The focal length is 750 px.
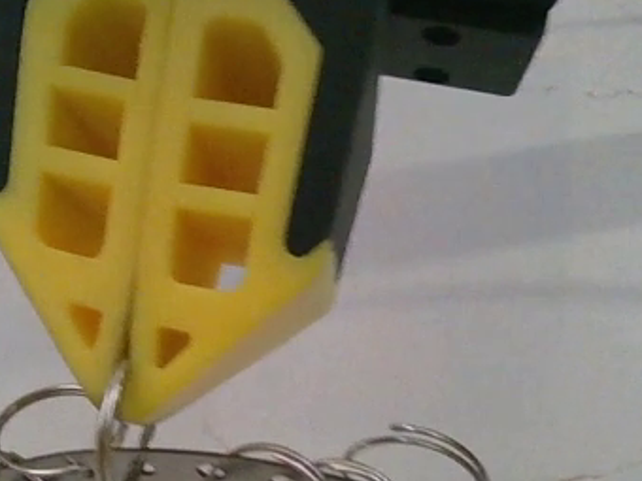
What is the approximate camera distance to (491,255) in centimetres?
35.4

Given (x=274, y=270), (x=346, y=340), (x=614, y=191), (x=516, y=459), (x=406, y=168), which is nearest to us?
(x=274, y=270)

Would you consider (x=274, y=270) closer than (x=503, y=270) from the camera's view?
Yes

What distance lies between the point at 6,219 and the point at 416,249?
281 mm

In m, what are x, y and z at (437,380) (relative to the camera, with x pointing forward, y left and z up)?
(0.307, -0.047, -0.058)

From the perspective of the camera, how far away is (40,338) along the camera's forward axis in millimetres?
376

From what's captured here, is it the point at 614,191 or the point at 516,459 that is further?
the point at 614,191

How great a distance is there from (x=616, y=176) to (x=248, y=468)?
0.31m

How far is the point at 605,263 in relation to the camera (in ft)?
1.10

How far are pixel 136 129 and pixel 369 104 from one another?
31 millimetres

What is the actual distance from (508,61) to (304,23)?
57 mm

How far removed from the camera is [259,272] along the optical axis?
97mm

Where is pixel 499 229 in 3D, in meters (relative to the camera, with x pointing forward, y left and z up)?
(0.366, -0.084, 0.005)

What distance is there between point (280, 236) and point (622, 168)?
32.3 cm

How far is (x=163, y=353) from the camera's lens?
0.332 ft

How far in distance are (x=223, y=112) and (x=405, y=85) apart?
0.40 meters

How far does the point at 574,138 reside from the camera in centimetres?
40.5

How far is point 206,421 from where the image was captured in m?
0.31

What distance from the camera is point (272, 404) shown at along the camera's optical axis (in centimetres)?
31.4

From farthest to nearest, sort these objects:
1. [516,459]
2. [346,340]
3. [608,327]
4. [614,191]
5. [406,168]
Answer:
1. [406,168]
2. [614,191]
3. [346,340]
4. [608,327]
5. [516,459]

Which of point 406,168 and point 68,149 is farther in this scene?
point 406,168

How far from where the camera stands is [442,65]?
14.4 centimetres

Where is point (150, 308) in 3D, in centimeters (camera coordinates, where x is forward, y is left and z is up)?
(9.9, 2.3, -0.9)
